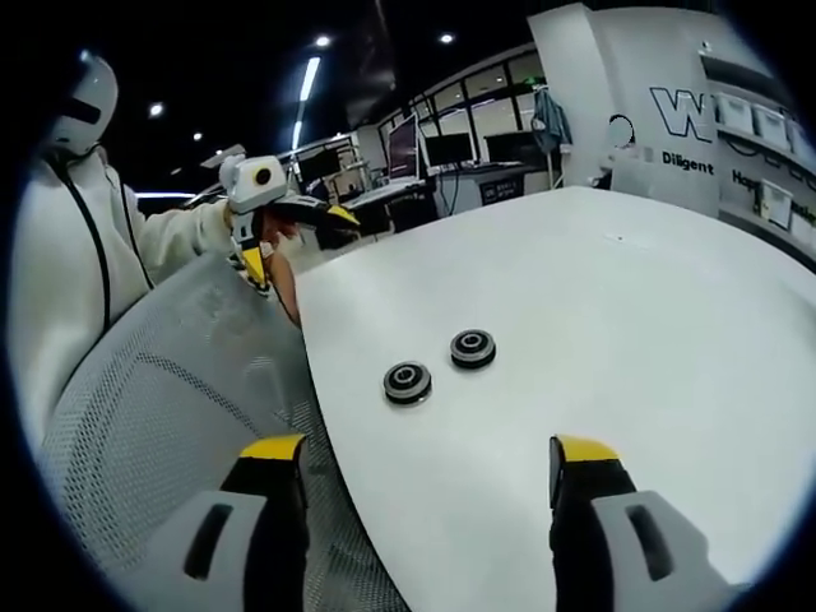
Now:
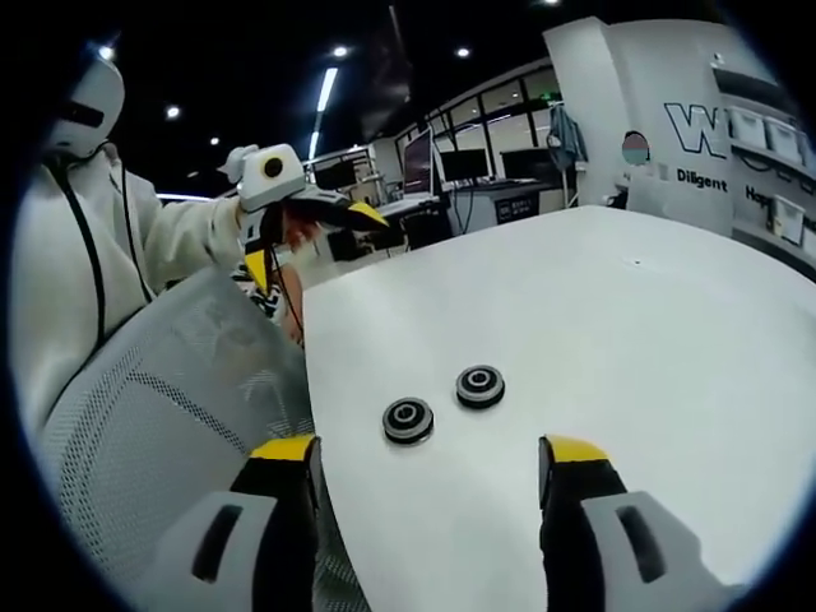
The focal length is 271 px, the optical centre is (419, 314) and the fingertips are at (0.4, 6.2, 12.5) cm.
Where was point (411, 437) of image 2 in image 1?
[411, 397]
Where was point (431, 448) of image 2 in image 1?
[430, 407]
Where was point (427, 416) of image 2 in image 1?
[425, 377]
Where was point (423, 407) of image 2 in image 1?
[421, 369]
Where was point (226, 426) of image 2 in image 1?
[233, 404]
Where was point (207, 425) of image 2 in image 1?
[215, 403]
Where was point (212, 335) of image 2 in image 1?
[215, 318]
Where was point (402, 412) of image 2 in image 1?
[401, 374]
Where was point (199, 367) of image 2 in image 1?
[205, 348]
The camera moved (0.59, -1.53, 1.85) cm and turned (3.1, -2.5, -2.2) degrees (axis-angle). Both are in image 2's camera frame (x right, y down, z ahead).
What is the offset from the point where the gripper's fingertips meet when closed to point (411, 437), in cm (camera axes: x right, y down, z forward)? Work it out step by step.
Same point in image 1: (411, 397)
Lens distortion: too large to triangulate
Depth by eye: about 19.7 cm
Right of the camera: about -0.6 cm
Down from the camera: about 9.7 cm
Offset = (right, down, depth) - fingertips = (-0.6, 9.7, 19.7) - (0.4, 6.2, 12.5) = (-1.0, 3.5, 7.2) cm
If I closed now, would that point be between the fingertips? no
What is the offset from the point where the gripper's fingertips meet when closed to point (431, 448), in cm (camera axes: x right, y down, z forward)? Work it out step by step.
Same point in image 1: (430, 407)
Lens distortion: too large to triangulate
Depth by eye: about 19.9 cm
Right of the camera: about 1.0 cm
Down from the camera: about 10.8 cm
Offset = (right, down, depth) - fingertips = (1.0, 10.8, 19.9) - (0.4, 6.2, 12.5) = (0.6, 4.6, 7.4) cm
If I closed now, would that point be between the fingertips? no
